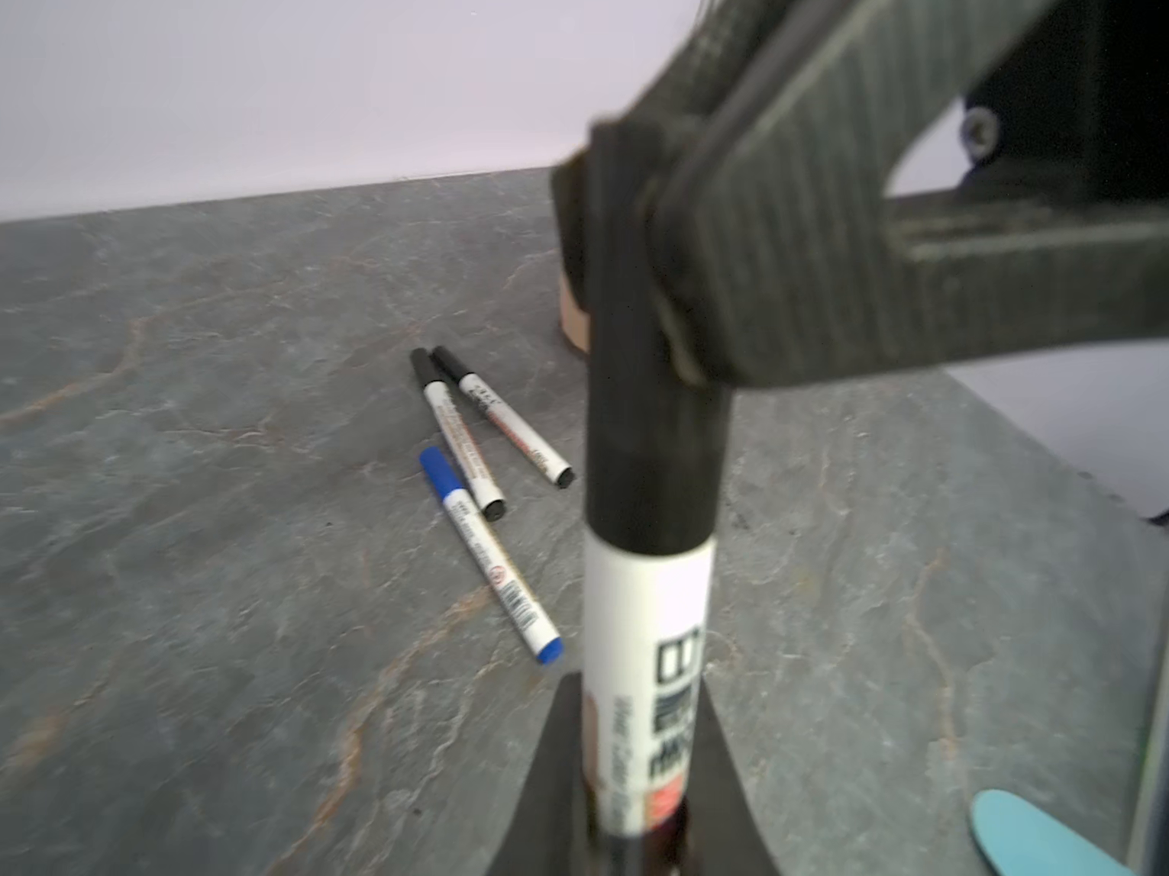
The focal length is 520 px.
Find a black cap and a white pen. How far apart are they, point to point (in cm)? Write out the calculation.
Black cap: at (448, 362), depth ≈ 36.2 cm
White pen: at (529, 616), depth ≈ 26.0 cm
Gap across the image ≈ 14.9 cm
Depth gap = 36.2 - 26.0 = 10.2 cm
Straight-line distance = √(gap across the image² + depth gap²) = √(14.9² + 10.2²) = 18.1 cm
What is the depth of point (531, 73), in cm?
58.5
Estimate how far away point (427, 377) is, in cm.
35.0
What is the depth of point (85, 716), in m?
0.205
